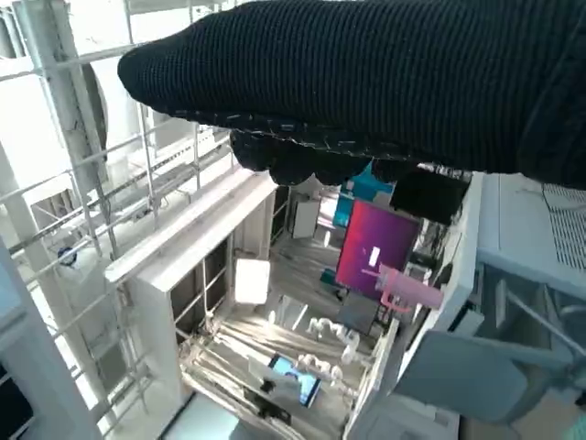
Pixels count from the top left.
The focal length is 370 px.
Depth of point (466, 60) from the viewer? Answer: I'd estimate 5.8 cm.
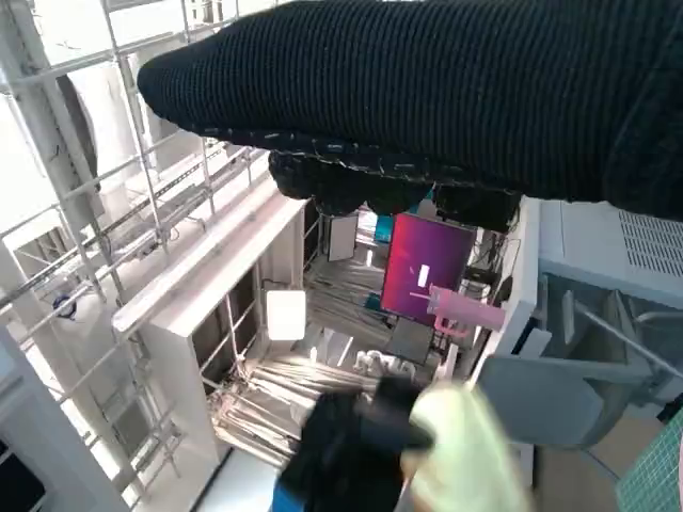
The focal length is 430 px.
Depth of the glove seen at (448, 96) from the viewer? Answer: I'd estimate 7.2 cm.
